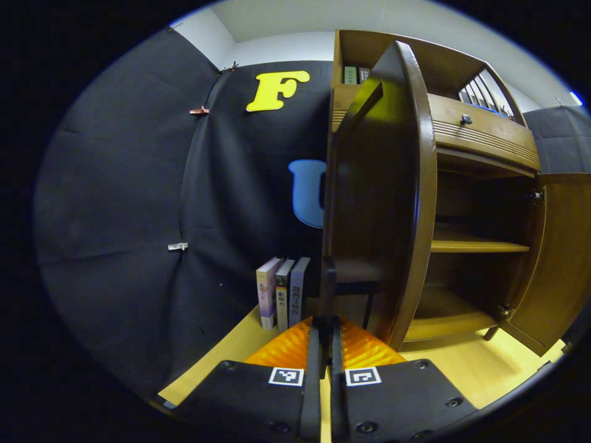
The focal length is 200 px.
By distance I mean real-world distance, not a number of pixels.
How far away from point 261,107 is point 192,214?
2.125ft

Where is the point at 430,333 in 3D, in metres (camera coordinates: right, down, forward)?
(0.347, 0.347, 0.355)

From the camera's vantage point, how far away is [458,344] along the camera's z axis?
335 mm

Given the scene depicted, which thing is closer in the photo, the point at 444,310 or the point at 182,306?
the point at 444,310

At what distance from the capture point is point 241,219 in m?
0.87

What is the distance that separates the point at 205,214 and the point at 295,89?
2.626ft

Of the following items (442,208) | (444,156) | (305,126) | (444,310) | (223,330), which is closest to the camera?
(444,156)

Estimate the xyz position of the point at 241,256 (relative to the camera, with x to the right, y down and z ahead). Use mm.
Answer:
(-258, 183, 896)

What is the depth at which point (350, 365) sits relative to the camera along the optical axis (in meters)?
0.06

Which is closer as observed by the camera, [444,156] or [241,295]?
[444,156]

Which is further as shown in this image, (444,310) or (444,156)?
(444,310)

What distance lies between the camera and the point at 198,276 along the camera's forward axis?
0.87 m

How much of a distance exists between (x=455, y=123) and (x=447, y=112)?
0.04 m

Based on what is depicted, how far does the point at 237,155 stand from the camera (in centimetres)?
82.6

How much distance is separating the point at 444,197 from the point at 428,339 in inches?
22.75

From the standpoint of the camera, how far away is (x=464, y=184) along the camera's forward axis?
55.7 centimetres

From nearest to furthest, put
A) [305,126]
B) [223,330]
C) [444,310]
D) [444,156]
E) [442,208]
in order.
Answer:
[444,156] → [444,310] → [442,208] → [305,126] → [223,330]

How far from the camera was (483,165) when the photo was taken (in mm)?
296

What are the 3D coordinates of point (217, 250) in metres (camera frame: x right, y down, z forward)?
(-0.381, 0.152, 0.887)

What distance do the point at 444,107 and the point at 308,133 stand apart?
585 mm

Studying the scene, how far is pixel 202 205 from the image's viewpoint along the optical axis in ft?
2.79

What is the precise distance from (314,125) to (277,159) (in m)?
0.23

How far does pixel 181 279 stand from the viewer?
79.9 cm
